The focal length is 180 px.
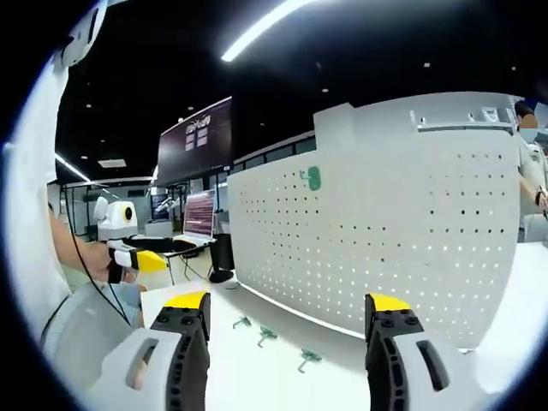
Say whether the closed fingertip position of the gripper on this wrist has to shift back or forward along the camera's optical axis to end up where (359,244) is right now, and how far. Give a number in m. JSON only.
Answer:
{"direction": "forward", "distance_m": 0.154}

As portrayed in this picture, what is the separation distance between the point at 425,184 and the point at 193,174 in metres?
0.871

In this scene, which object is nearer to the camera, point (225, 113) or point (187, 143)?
point (225, 113)

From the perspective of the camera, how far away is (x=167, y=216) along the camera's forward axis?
4199 millimetres

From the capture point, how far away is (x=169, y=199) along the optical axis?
4.055 m

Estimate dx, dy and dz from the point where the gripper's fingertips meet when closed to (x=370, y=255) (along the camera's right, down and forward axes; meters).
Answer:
(0.130, 0.018, 0.140)

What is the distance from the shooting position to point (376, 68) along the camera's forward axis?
1.607 m

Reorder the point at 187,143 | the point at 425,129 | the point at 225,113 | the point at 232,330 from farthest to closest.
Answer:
the point at 425,129, the point at 187,143, the point at 225,113, the point at 232,330

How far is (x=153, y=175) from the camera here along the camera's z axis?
4.376 metres

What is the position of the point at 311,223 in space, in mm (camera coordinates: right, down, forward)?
(53, 25, 350)

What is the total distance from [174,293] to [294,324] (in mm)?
413

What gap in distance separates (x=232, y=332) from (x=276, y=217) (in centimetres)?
29.0

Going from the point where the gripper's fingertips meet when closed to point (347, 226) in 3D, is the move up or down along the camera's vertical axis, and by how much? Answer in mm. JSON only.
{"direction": "up", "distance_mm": 29}

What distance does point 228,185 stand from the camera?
57.2 cm

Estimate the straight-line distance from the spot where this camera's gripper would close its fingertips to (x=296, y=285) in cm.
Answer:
28.9

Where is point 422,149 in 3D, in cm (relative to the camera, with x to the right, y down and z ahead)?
(19.8, -8.8, 19.3)

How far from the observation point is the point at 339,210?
0.304 m

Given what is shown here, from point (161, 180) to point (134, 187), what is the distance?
520.8 centimetres

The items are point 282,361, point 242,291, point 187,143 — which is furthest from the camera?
point 187,143

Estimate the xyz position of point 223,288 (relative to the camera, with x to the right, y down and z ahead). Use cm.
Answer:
(-20.8, 26.4, 55.5)

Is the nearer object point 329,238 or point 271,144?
point 329,238

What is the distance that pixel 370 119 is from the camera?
7.905ft

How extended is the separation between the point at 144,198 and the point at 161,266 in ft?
19.602

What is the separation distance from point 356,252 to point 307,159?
19.4cm

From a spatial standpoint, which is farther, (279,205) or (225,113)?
(225,113)

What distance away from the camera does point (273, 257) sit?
1.436 ft

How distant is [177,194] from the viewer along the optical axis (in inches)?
163.29
